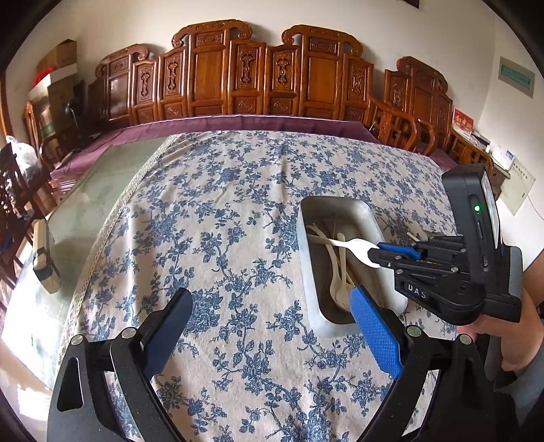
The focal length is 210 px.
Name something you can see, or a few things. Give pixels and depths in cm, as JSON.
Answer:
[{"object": "blue-flowered tablecloth", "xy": [220, 204], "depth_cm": 38.3}, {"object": "white plastic fork", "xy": [354, 244], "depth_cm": 24.2}, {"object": "tray", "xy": [339, 326], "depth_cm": 19.4}]

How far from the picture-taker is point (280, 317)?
0.818 ft

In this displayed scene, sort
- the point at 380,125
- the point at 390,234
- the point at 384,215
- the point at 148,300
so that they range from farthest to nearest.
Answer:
the point at 380,125 → the point at 384,215 → the point at 390,234 → the point at 148,300

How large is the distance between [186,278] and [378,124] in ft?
4.15

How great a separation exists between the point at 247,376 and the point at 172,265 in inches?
7.57

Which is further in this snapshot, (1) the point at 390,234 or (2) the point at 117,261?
(1) the point at 390,234

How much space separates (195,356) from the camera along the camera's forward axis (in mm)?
206

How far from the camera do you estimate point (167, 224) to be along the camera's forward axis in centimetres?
34.4

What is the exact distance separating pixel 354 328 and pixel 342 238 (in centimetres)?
16.0

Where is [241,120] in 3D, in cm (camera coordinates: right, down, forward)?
(-16.8, -61.2, 103.0)

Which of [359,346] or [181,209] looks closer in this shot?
[359,346]

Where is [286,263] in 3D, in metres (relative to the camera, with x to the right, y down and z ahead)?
(0.021, 0.047, 0.305)

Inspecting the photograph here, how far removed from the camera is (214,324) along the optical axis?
236 mm

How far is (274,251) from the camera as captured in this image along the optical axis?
31.9cm

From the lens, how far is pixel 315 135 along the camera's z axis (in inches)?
25.57

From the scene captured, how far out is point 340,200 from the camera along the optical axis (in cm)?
33.7

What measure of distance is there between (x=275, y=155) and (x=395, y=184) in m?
0.34

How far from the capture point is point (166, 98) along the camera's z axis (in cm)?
103.6
